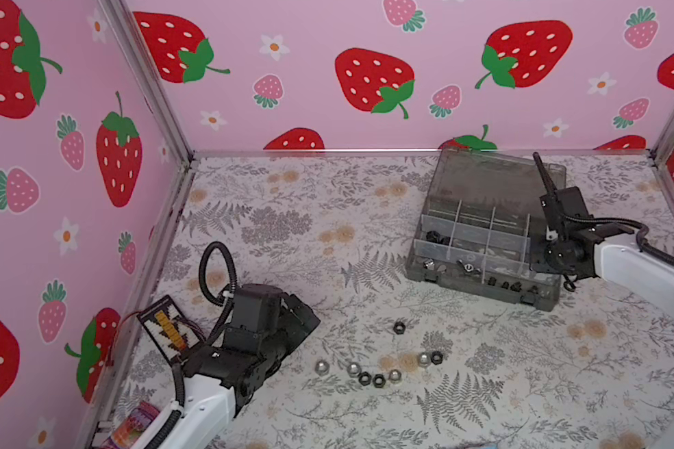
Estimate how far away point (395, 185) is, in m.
1.179
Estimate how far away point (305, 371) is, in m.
0.895
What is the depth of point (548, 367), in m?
0.897
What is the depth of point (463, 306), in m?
0.974
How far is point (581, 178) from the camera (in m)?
1.194
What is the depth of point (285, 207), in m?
1.133
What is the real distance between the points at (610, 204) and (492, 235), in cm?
32.1
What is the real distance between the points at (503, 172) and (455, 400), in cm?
55.8
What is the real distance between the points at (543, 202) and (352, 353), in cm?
43.6
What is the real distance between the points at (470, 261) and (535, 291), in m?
0.139
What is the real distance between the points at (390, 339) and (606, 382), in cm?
39.3
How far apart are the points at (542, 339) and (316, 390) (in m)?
0.421
